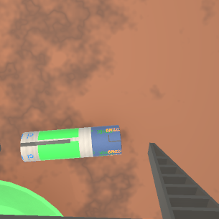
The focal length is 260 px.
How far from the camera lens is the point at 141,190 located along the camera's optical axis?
0.211m

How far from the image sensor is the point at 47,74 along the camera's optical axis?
0.618ft

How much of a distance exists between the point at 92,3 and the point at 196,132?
12.3cm

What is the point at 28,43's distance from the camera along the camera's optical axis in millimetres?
183

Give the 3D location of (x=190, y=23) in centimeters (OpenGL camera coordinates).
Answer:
(5.8, 6.2, -18.6)

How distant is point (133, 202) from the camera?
0.699 feet

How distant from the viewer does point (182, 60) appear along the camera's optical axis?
0.191m

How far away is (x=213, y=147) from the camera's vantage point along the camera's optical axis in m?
0.207

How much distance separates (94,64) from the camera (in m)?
0.189

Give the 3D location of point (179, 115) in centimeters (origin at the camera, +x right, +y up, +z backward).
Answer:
(5.2, -0.4, -20.0)

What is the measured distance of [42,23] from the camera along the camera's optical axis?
0.180 m

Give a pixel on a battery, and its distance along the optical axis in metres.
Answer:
(71, 143), 0.179 metres
